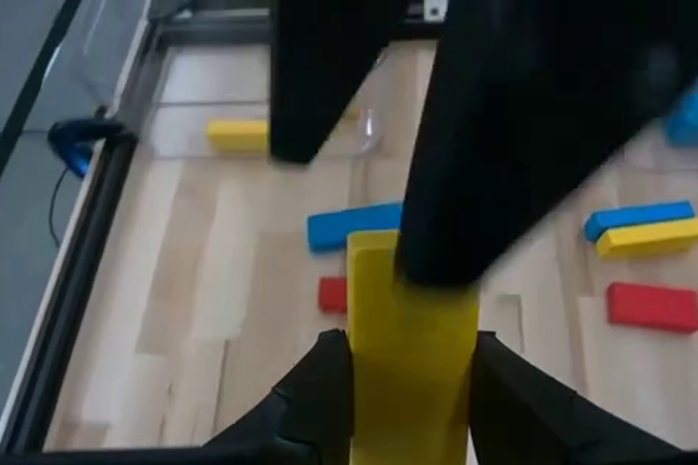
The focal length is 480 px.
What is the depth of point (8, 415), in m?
0.357
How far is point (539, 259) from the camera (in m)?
0.389
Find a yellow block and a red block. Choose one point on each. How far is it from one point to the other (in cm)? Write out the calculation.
Yellow block: pixel (648, 240), depth ≈ 36.3 cm
Red block: pixel (661, 308), depth ≈ 35.1 cm
Offset across the image ≈ 5.1 cm
Depth offset = 36.3 − 35.1 = 1.2 cm
Total distance = √(offset across the image² + depth offset²) = √(5.1² + 1.2²) = 5.2 cm
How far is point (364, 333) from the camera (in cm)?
9.2
